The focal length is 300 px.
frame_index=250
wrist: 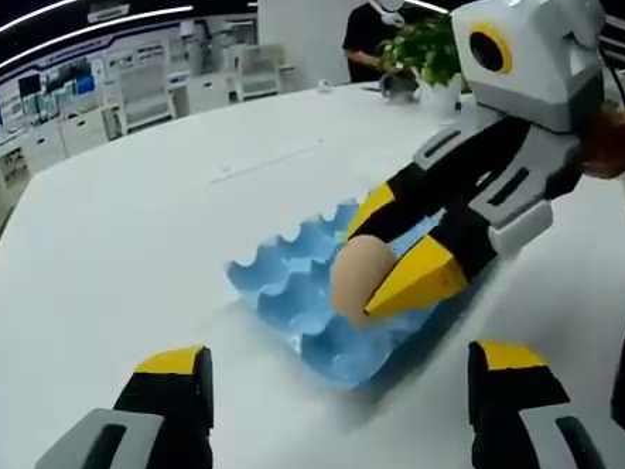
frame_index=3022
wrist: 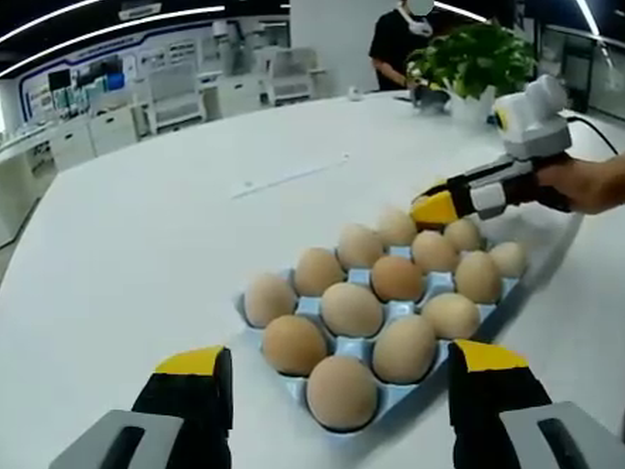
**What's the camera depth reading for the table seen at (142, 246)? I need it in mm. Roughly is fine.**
362

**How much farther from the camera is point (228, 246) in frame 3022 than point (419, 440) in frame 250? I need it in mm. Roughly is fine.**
211

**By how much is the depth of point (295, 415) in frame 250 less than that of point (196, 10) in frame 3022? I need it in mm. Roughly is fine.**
4355

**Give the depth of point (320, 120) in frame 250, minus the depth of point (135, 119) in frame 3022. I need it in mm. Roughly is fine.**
-1318

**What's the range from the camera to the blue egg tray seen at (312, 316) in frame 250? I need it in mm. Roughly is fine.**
209

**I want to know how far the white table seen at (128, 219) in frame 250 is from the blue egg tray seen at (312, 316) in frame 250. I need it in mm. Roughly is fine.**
327

